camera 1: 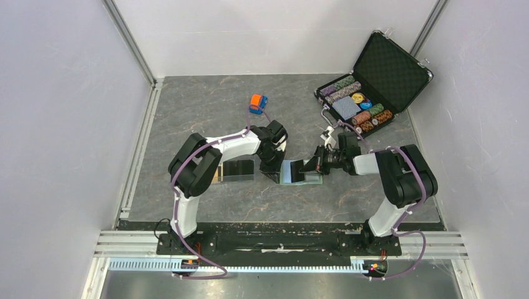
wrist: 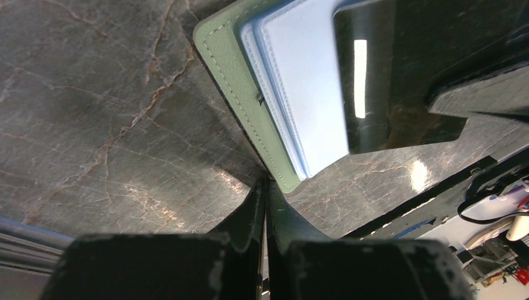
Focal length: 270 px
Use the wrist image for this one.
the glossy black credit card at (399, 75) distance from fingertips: 8 centimetres
